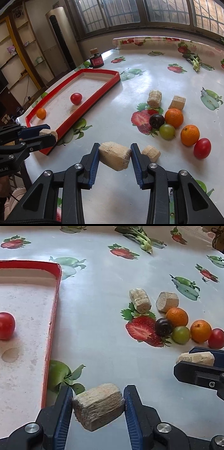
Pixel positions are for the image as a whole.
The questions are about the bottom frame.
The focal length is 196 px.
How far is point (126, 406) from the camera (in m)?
0.112
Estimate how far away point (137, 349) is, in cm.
25.2
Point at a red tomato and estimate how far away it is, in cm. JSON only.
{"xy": [2, 325], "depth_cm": 20.5}
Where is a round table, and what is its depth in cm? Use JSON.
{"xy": [94, 265], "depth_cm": 37.5}
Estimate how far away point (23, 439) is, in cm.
7.2
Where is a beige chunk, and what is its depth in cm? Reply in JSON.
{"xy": [98, 406], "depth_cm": 11.1}
